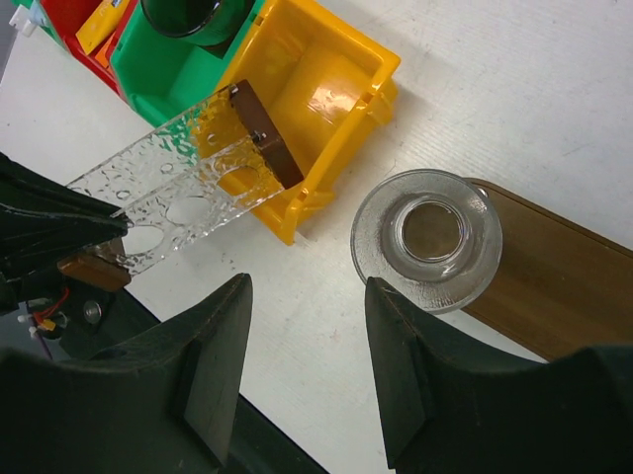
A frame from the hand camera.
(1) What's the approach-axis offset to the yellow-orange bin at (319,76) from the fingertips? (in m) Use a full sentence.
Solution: For the fingertips to be even with the yellow-orange bin at (319,76), the arm must advance 0.273m.
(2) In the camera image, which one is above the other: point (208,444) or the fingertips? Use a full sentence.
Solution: In the camera image, the fingertips are above point (208,444).
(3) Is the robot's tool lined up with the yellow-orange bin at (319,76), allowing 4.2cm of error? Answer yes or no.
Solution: no
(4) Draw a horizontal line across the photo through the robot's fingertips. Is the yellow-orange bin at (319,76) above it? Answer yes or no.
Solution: Yes.
